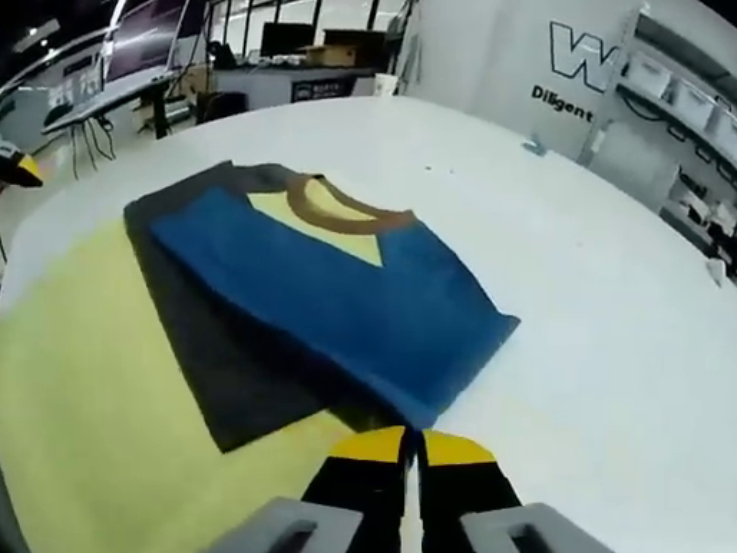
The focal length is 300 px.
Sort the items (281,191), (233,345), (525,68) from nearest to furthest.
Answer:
1. (233,345)
2. (281,191)
3. (525,68)

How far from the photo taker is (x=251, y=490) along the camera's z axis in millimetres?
115

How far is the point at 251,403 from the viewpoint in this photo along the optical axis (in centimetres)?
15.0

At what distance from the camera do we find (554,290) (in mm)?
256

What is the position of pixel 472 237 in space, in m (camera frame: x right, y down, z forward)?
(0.108, -0.042, 0.302)

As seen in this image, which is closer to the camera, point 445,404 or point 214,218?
point 445,404

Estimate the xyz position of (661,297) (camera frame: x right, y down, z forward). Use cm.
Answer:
(41.6, 2.4, 28.0)

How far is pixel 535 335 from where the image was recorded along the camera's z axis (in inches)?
8.31

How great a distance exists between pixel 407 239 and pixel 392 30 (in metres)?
2.62

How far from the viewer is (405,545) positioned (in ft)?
0.34

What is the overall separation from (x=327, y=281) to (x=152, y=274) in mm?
155

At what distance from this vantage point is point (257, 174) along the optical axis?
0.34 meters

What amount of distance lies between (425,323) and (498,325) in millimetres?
57

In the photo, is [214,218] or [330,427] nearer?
[330,427]

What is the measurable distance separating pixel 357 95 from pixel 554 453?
2.62 meters

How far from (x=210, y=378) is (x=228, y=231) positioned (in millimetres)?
141

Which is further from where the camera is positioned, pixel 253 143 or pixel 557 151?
pixel 557 151

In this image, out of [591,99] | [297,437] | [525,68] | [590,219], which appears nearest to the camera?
[297,437]

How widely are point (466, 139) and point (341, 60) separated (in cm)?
192.2

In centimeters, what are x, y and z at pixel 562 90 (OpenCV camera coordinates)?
(148.2, -152.9, 170.9)

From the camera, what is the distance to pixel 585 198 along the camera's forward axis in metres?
0.49

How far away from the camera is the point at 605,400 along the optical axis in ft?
0.55

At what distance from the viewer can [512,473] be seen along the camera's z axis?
13.2 cm
